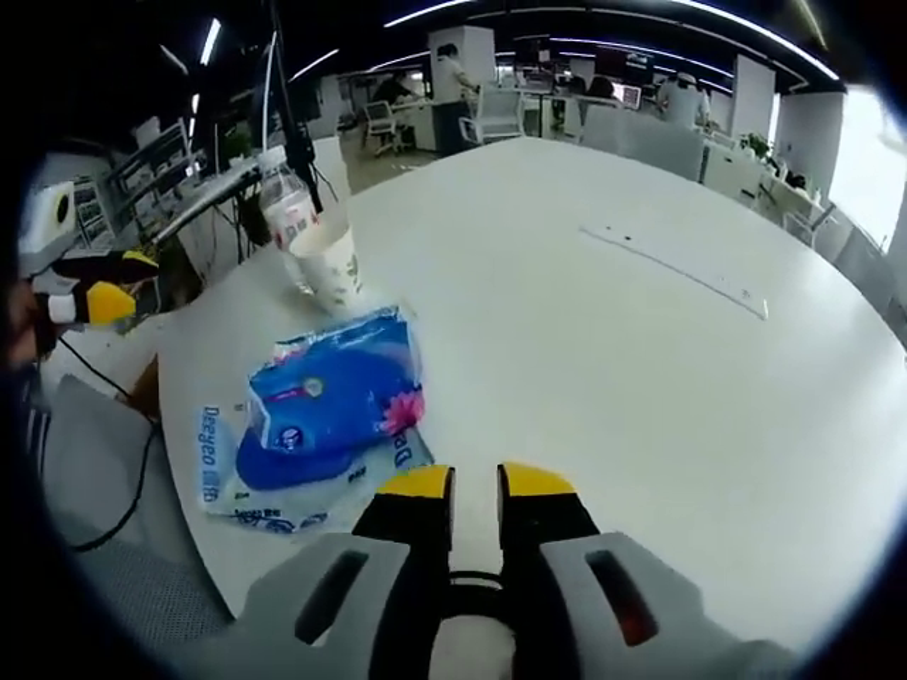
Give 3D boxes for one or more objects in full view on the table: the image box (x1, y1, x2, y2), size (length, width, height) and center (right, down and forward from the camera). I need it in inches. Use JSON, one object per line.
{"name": "blue wet wipes package", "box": [237, 307, 424, 487], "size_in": [6.4, 4.5, 2.0], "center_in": [-4.1, 1.6, 8.0]}

